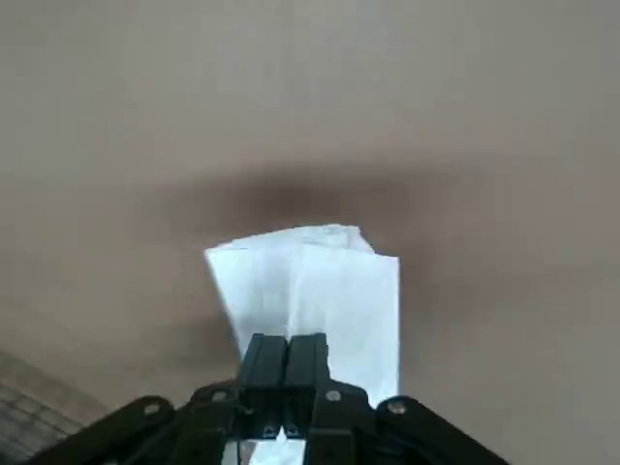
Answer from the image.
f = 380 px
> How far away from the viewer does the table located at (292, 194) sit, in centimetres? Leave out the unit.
18.2
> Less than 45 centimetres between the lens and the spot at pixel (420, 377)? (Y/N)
Y
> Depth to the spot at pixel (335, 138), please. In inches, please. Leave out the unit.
6.8
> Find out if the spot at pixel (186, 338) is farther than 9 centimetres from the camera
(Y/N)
Y
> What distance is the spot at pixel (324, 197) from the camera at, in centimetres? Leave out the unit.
18.2
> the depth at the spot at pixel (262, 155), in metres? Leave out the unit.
0.177
